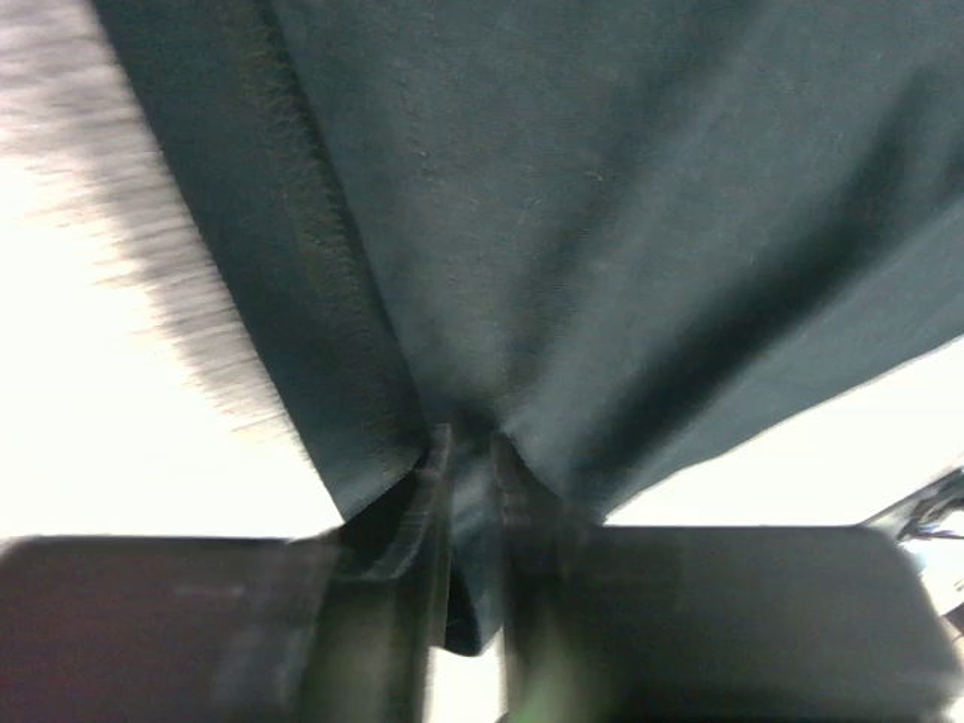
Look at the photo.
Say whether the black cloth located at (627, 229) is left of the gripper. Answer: No.
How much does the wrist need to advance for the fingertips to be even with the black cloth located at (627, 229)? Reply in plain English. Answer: The fingertips would come level with the black cloth located at (627, 229) after a forward move of 27mm.
